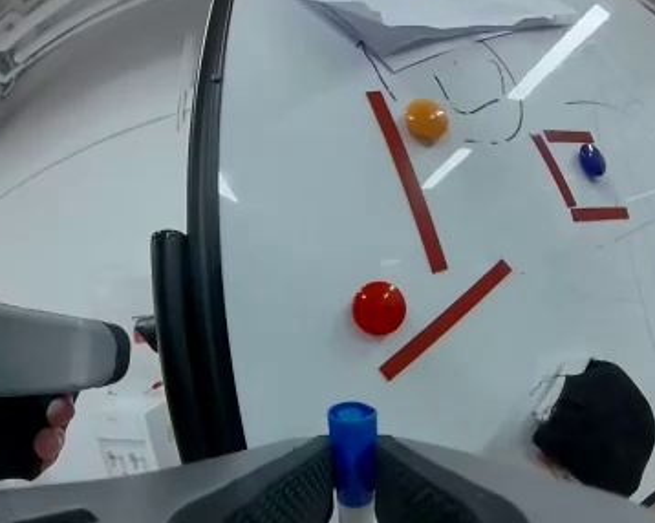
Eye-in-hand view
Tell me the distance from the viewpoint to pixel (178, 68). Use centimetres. 136.9
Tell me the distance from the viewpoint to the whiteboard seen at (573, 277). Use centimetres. 15.5
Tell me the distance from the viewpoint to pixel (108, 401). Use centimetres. 83.9
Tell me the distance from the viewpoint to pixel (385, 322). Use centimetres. 14.4
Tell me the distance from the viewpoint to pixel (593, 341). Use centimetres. 14.6
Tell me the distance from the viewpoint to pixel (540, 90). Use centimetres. 18.5
